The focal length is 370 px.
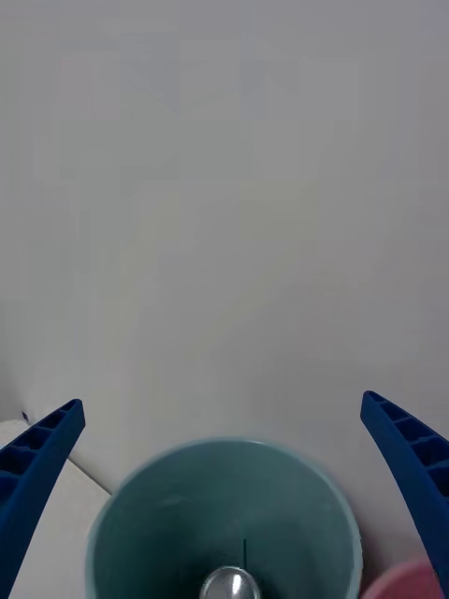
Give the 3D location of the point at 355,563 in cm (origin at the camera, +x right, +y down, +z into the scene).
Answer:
(7.5, 14.6, 20.2)

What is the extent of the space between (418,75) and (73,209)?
36.1 centimetres

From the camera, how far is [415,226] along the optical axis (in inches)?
7.76

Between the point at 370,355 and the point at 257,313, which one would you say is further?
the point at 257,313

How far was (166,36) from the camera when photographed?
272 mm

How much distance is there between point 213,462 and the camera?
306 mm

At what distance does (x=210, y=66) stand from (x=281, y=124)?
0.07 m

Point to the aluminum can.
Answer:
[230,585]

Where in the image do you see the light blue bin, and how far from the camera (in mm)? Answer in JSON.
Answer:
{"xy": [140, 525], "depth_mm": 276}

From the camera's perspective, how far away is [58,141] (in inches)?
15.97

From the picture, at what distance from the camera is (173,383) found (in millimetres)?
380

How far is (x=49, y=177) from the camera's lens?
1.442 feet

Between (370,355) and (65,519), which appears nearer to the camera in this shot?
(370,355)

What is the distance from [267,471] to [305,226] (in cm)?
19.6

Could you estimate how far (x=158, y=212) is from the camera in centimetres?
32.8

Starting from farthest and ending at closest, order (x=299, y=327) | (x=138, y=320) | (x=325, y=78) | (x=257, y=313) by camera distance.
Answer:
(x=138, y=320)
(x=257, y=313)
(x=299, y=327)
(x=325, y=78)

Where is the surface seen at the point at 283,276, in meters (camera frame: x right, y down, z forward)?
(0.045, -0.018, 0.260)

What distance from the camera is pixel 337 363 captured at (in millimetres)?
251
